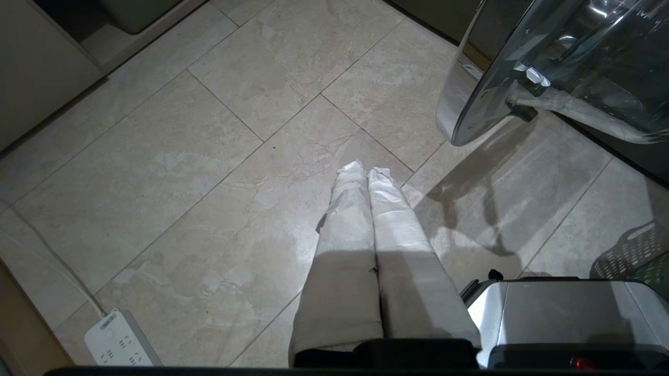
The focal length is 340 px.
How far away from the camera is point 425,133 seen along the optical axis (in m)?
0.880

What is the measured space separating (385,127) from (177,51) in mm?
632

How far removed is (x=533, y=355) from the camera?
48.8 cm

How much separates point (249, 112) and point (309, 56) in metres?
0.238

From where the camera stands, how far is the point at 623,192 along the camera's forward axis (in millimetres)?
815

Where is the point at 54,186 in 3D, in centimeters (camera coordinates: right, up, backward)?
(-70.5, 1.6, -85.4)

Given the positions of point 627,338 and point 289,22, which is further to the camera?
point 289,22

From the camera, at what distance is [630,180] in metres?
0.821

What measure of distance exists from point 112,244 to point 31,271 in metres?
0.197

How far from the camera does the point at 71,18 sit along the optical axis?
37.32 inches

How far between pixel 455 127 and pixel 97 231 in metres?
0.860

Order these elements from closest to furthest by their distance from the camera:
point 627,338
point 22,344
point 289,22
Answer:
point 627,338, point 22,344, point 289,22

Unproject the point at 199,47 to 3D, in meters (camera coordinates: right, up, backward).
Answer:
(-0.386, 0.418, -0.974)

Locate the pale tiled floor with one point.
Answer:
(209,156)

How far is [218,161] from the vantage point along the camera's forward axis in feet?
2.835

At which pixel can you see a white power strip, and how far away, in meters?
[120,339], 0.722 meters

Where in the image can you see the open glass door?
(549, 68)

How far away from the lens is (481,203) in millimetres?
819

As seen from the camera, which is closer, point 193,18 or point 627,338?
point 627,338

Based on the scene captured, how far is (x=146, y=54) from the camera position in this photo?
96.8 cm
